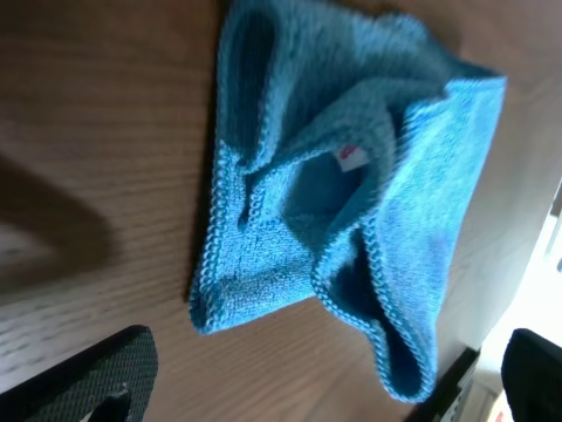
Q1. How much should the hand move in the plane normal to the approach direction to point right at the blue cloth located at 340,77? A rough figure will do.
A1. Right 1cm; up 6cm.

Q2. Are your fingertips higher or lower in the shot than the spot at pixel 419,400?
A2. Higher.

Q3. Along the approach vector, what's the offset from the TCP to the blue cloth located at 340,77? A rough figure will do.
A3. 5cm.

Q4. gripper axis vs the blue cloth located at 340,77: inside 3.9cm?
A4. No.

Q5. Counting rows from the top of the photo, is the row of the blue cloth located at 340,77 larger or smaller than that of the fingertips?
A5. Smaller.

